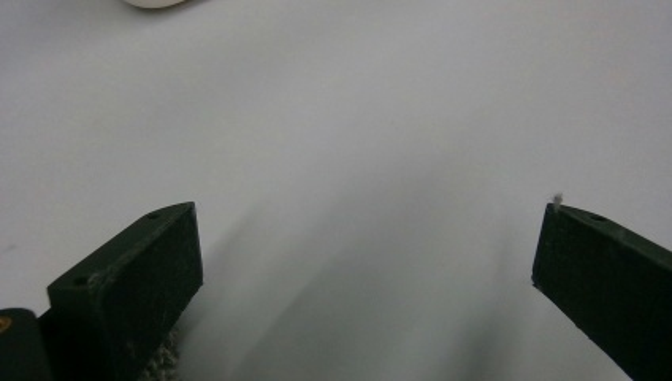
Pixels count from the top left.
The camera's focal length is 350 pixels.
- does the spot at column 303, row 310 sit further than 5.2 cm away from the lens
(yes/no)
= yes
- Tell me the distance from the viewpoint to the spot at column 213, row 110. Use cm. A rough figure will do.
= 17
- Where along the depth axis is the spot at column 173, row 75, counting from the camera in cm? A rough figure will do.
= 19
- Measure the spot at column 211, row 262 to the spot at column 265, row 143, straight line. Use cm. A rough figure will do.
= 6
